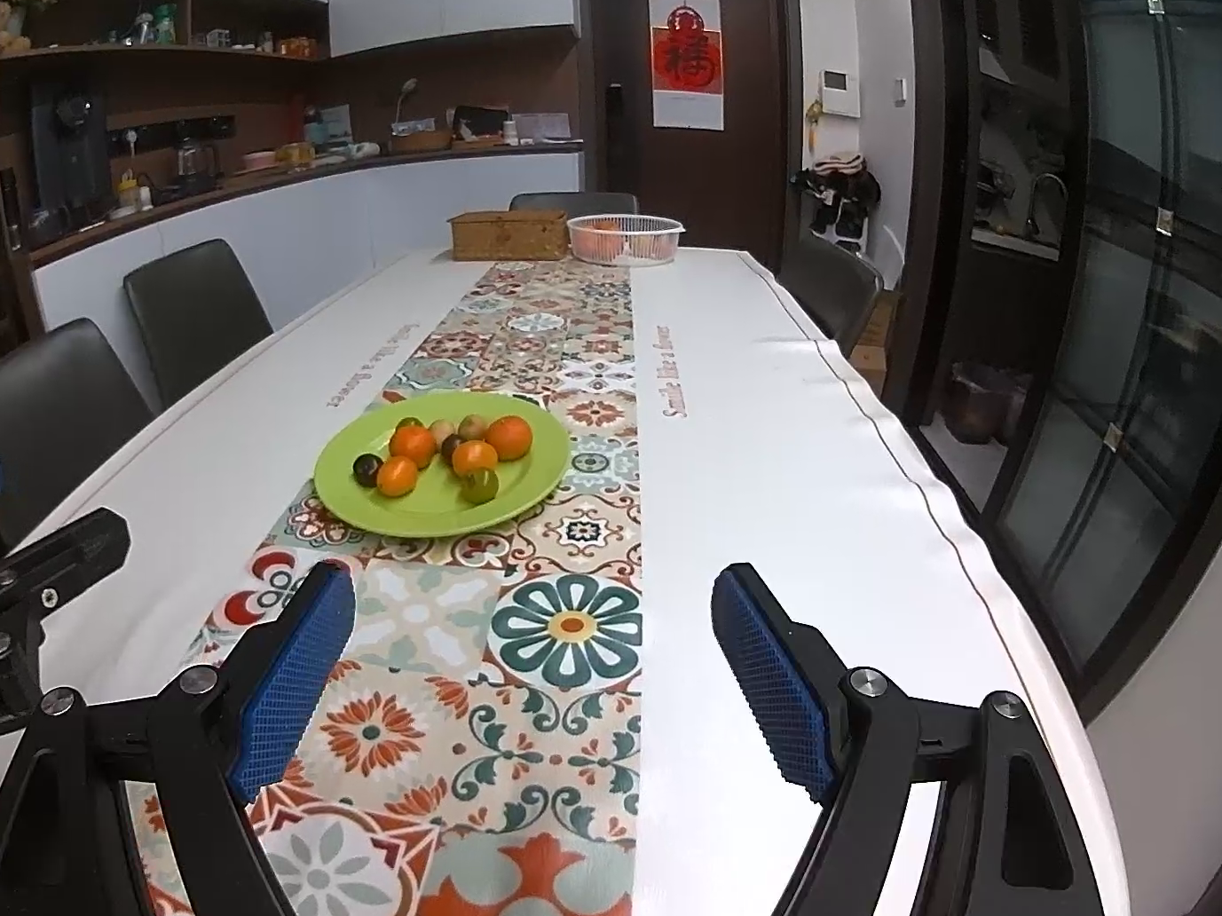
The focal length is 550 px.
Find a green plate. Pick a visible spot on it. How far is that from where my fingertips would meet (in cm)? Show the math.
Where the fingertips would meet: pixel (538, 567), depth ≈ 12.9 cm
Green plate: pixel (434, 509), depth ≈ 42.0 cm
Forward = object depth - fingertip depth = 42.0 - 12.9 = 29.1 cm
Right of the fingertips ≈ -7.9 cm
Down from the fingertips ≈ 3.6 cm
Distance = sqrt(forward^2 + right^2 + down^2) = sqrt(29.1^2 + (-7.9)^2 + 3.6^2) = 30.4 cm
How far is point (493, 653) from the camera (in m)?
0.304
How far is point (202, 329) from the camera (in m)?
1.118
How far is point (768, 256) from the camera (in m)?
2.438
